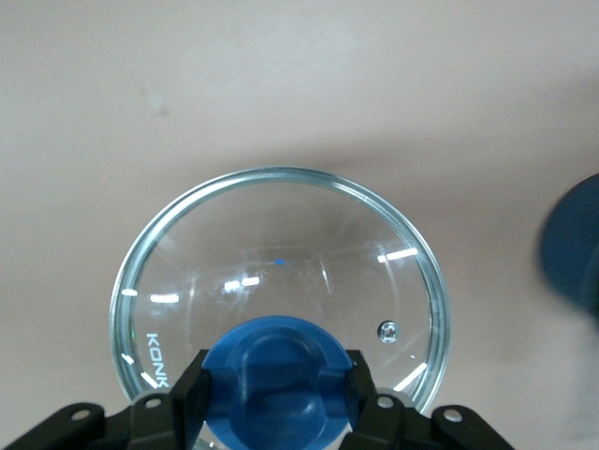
Roughly how far is the spot at pixel 70,394 from the spot at pixel 260,125 in the actual scene, in centimeters? A rough figure will do. Tell me briefly.
Roughly 40 cm.
Tell me the distance from the viewpoint to the lid near 281,272. Report lengths in centimeters. A rough figure will do. Tell me briefly.
34 cm, roughly.
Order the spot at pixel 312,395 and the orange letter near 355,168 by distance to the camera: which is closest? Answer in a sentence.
This image doesn't seem to have an orange letter in it.
